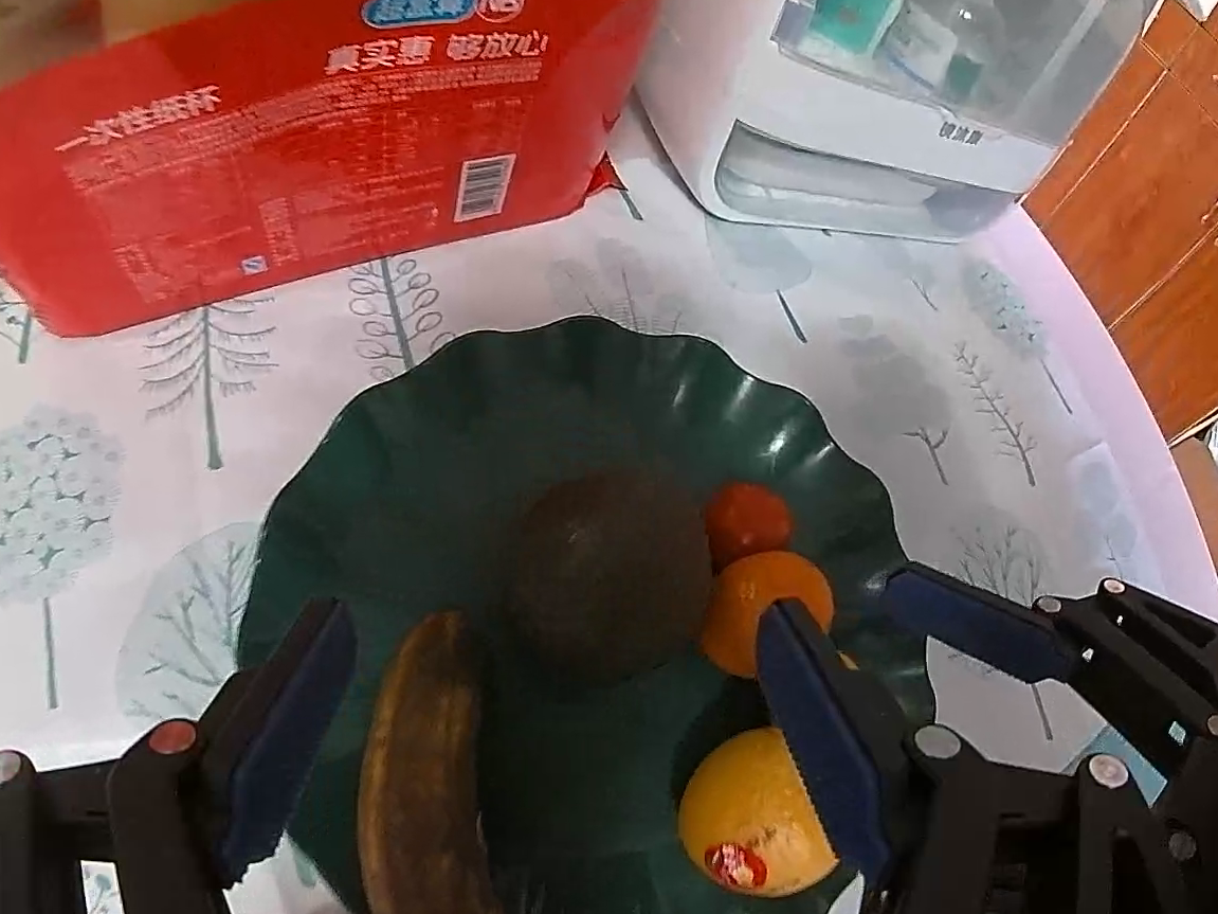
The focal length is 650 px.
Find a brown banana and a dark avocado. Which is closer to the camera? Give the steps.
Brown banana: at (436, 845), depth ≈ 14.4 cm
Dark avocado: at (605, 570), depth ≈ 17.2 cm
Compare the depths: 14.4 < 17.2
Closer: brown banana
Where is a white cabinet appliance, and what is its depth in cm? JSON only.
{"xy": [923, 40], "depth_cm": 23.3}
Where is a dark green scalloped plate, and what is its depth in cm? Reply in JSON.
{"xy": [552, 400], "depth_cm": 24.5}
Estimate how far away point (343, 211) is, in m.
0.239
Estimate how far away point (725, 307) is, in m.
0.302
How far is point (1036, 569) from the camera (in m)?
0.264
